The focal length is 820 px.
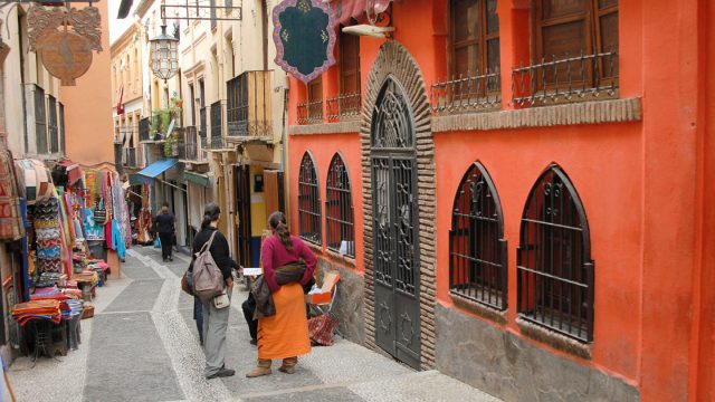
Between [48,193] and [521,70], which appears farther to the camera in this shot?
[48,193]

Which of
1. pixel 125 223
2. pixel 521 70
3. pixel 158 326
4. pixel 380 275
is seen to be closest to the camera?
pixel 521 70

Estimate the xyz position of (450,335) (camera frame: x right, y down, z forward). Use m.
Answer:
(0.91, 1.31, 7.96)

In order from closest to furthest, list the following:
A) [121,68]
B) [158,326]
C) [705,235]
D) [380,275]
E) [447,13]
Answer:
1. [705,235]
2. [447,13]
3. [380,275]
4. [158,326]
5. [121,68]

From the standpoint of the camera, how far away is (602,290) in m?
5.63

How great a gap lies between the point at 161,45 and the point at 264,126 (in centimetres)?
878

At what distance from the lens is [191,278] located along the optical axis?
28.1 feet

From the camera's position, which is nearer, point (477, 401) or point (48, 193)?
point (477, 401)

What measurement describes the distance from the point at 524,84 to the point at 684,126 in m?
2.14

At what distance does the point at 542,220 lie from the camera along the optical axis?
6.45m

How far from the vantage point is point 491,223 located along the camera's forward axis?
7383 mm

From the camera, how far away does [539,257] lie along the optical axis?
650cm

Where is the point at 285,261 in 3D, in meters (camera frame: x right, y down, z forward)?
(-0.74, 0.63, 8.37)

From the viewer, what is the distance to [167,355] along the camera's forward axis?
9750mm

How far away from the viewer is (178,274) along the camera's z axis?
2128cm

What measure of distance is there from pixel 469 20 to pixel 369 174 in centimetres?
270

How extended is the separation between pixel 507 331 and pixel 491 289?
574 millimetres

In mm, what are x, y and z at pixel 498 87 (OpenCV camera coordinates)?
(1269, -1018, 7316)

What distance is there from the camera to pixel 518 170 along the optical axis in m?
6.65

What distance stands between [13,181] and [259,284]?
126 inches

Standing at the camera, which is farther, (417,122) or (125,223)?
(125,223)

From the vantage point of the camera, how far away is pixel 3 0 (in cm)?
836

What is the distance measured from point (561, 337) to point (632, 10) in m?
2.39
